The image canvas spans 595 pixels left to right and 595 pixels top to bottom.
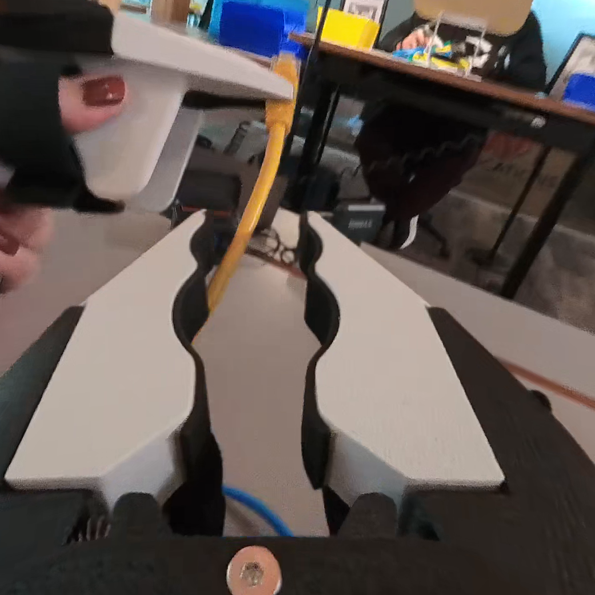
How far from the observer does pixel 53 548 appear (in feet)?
0.19

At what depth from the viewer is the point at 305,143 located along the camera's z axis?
2.11 meters

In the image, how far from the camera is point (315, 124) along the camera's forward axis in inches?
80.78

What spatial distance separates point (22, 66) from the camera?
12.8 cm

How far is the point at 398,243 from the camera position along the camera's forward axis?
241.9 cm

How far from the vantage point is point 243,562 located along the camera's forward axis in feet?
0.18

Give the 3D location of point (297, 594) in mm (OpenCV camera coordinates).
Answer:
(-1, 31, 52)

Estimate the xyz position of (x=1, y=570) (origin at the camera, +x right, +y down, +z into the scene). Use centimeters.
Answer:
(-3.5, 3.2, 5.5)

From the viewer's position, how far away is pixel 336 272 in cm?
10.6

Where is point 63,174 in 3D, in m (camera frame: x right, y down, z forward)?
(-0.080, -0.043, 0.146)

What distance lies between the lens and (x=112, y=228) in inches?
20.32

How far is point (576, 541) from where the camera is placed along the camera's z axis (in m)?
0.06
